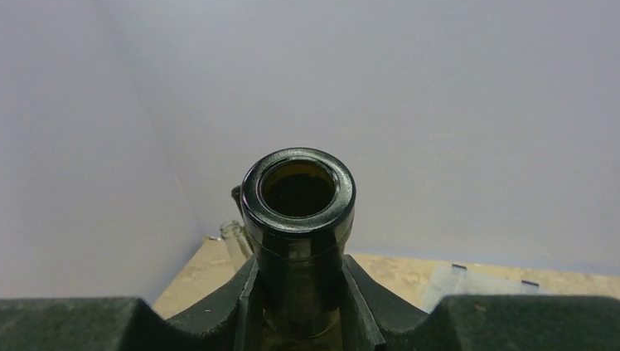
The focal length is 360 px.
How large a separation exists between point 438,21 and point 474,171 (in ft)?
0.881

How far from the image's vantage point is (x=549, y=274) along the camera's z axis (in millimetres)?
677

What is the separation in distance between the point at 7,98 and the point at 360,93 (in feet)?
2.025

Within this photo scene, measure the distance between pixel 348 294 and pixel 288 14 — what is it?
1.992 feet

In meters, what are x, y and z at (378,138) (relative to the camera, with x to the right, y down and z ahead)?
(0.129, -0.069, 0.682)

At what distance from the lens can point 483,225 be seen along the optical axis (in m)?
0.695

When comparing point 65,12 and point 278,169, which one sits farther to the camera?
point 65,12

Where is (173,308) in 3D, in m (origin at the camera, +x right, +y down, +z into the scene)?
(-0.312, 0.303, 0.821)

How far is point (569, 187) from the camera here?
0.601 meters

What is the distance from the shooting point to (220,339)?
0.061 metres

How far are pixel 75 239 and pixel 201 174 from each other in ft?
1.001

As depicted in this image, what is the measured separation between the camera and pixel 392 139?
2.204 ft

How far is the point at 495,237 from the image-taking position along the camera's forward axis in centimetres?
69.9

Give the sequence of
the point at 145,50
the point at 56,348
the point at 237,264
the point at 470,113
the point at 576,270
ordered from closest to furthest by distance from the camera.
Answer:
the point at 56,348
the point at 237,264
the point at 470,113
the point at 576,270
the point at 145,50

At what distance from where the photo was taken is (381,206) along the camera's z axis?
2.496ft

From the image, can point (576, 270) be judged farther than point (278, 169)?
Yes

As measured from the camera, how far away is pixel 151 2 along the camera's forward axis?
0.706 metres

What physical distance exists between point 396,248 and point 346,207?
75.2 centimetres

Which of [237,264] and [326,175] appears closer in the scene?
[326,175]

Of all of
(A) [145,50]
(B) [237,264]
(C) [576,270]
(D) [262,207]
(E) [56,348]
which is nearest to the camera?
(E) [56,348]

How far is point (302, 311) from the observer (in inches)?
4.36

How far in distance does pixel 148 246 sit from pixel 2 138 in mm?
385

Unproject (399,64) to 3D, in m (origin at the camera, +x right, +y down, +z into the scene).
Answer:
(0.149, -0.185, 0.595)
